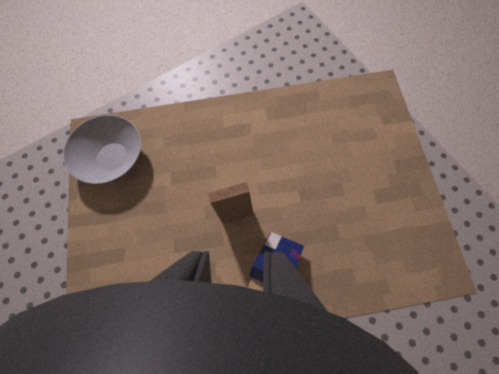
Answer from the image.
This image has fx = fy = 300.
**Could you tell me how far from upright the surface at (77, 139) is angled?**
approximately 43 deg

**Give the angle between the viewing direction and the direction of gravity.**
approximately 22 deg

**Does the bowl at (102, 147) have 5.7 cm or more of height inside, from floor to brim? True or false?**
false

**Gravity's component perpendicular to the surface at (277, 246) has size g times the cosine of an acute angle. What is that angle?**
approximately 38 deg

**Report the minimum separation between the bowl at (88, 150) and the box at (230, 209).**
approximately 16.5 cm

